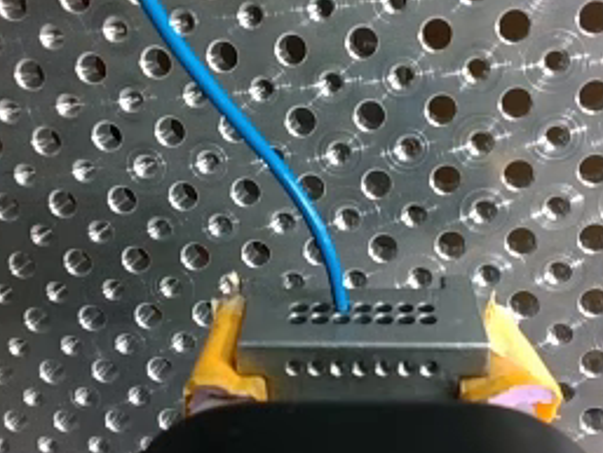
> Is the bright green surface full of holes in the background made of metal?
The surface full of holes looks like metal, but it is silver-grey rather than bright green.
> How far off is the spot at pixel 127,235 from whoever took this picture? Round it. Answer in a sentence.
The distance between the camera and the spot at pixel 127,235 comes out to 0.23 meters.
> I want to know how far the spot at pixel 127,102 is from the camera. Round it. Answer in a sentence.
The camera depth at the spot at pixel 127,102 is 0.21 meters.
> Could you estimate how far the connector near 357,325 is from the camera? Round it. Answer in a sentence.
The camera sees the connector near 357,325 at a depth of 0.13 meters.
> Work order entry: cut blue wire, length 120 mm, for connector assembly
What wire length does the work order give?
The work order gives a wire length of 120 mm.
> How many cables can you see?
I can see one cable.
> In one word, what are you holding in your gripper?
Connector
